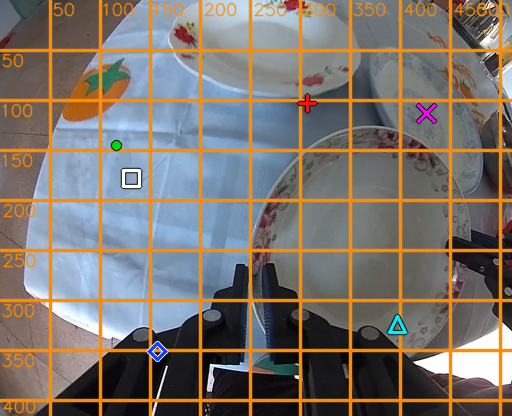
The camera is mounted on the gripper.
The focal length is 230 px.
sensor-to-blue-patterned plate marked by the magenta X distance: 18.7 cm.
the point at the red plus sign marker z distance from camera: 17.6 cm.
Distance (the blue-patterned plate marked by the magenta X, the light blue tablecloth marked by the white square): 30.3 cm.
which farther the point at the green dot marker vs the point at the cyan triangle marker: The point at the green dot marker.
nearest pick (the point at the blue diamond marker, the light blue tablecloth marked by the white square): The point at the blue diamond marker.
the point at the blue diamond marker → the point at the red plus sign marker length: 19.8 cm.
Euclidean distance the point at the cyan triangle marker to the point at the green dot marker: 27.1 cm.
